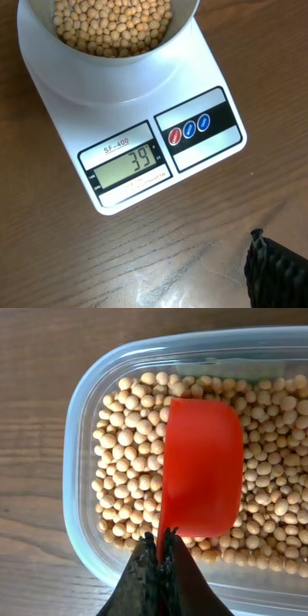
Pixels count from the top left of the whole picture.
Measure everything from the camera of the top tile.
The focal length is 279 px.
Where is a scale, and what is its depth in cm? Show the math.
Pixel: (99, 111)
Edges: (50, 115), (204, 41)
Apparent span = √((204 - 50)² + (115 - 41)²) = 171 px
Real span ≈ 15.0 cm
Distance = focal length · real span / apparent span = 279 · 15.0 / 171 = 24.5 cm
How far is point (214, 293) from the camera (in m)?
0.258
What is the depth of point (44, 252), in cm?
25.0
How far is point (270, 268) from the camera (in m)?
0.085
